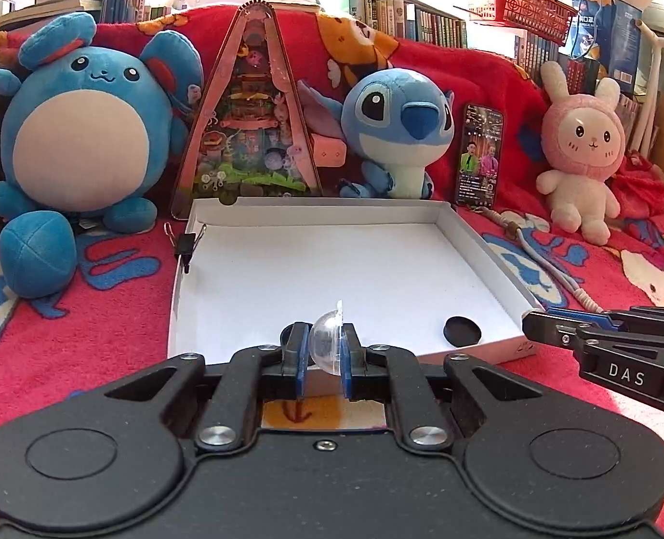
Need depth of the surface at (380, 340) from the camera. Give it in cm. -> 27.4 centimeters
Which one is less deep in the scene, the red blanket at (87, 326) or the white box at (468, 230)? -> the red blanket
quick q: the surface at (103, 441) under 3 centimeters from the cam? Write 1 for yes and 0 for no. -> 0
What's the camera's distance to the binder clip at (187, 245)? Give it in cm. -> 27.7 centimeters
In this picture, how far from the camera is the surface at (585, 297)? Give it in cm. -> 34.4 centimeters
